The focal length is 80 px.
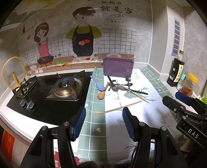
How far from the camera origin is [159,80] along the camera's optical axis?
0.43 metres

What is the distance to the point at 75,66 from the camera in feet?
1.98

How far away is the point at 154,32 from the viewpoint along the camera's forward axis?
40.5 centimetres

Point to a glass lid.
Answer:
[13, 72]

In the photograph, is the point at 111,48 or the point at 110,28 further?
the point at 111,48

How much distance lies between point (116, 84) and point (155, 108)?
0.23 meters

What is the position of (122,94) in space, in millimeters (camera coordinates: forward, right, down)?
(369, 89, 33)

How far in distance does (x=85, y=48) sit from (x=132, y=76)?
0.39 m

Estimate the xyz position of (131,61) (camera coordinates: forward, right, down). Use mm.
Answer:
(482, 181, -167)

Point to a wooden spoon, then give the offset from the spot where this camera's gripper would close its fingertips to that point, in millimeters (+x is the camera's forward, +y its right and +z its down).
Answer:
(103, 93), offset (233, 0, -7)

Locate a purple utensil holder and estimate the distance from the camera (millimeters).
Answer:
[118, 67], 461 millimeters

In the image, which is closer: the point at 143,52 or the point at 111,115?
the point at 111,115

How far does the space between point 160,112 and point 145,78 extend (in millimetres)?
281

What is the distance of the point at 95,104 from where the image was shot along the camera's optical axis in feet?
1.03

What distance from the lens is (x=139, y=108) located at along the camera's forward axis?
0.29m

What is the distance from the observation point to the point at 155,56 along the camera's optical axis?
18.79 inches

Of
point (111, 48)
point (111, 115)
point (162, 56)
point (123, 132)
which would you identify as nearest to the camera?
point (123, 132)

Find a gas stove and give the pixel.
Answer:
(51,90)

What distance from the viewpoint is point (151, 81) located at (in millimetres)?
461

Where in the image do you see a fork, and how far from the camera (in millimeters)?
(120, 86), 411 millimeters

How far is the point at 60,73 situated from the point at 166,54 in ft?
2.61

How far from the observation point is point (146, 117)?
255 mm
